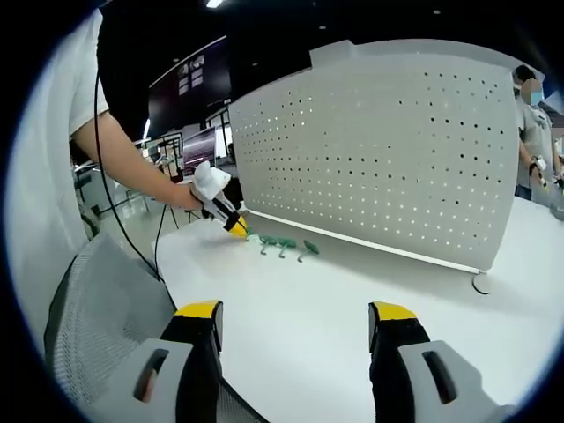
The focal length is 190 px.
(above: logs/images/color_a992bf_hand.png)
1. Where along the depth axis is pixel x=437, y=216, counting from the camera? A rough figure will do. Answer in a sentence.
From the viewpoint of this photo, pixel x=437, y=216 is 251mm away.
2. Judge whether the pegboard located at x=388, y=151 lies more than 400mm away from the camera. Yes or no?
No
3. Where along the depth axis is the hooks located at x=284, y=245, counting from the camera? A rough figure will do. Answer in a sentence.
The hooks located at x=284, y=245 is at a depth of 410mm.
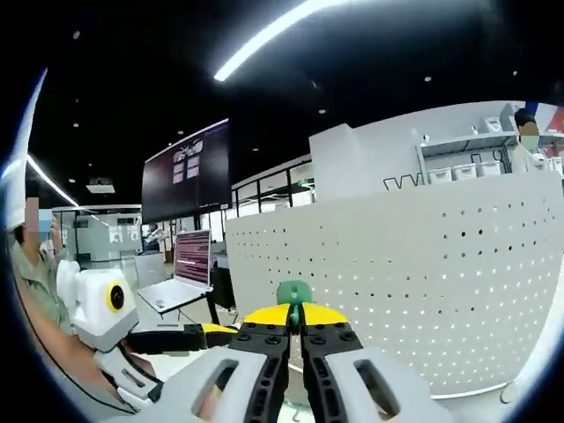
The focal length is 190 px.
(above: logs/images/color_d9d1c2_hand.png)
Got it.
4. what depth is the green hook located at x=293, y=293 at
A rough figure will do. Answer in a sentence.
Relative to the camera, the green hook located at x=293, y=293 sits at a depth of 121mm.
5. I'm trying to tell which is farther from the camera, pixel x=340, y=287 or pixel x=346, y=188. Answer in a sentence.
Ranking pixel x=340, y=287 and pixel x=346, y=188 by depth, the farther comes out as pixel x=346, y=188.
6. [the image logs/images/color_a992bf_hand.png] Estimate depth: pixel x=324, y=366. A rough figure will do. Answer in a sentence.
Pixel x=324, y=366 sits 160mm from the camera.
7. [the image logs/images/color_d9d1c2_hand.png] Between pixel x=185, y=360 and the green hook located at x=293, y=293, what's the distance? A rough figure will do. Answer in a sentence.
distance from pixel x=185, y=360 to the green hook located at x=293, y=293 is roughly 494mm
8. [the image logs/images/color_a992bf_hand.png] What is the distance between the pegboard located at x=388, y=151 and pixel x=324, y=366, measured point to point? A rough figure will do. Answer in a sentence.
Going straight from the pegboard located at x=388, y=151 to pixel x=324, y=366 covers 329mm.
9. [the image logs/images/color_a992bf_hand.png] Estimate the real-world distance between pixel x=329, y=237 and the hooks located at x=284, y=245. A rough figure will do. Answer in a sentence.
The vector from pixel x=329, y=237 to the hooks located at x=284, y=245 has a length of 106mm.
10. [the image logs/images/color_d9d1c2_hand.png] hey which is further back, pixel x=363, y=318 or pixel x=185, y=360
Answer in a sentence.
Of pixel x=363, y=318 and pixel x=185, y=360, the one with the larger depth is pixel x=185, y=360.
